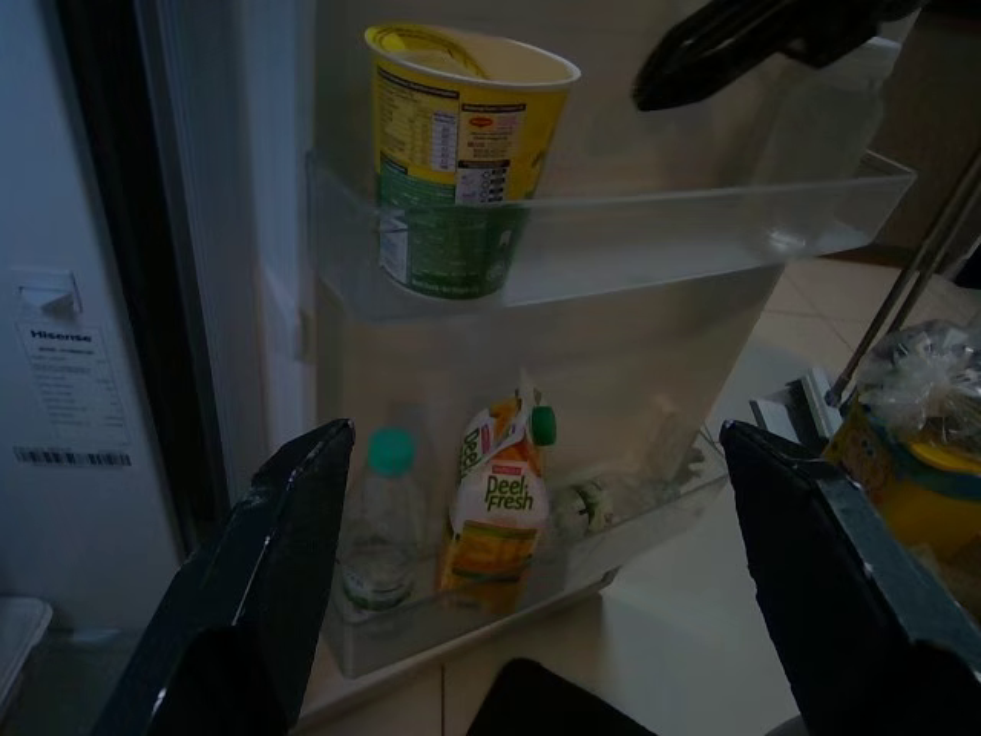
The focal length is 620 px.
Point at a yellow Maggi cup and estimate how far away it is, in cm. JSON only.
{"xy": [468, 103], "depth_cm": 23.4}
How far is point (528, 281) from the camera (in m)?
0.314
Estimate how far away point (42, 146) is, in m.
0.277
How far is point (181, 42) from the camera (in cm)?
25.9
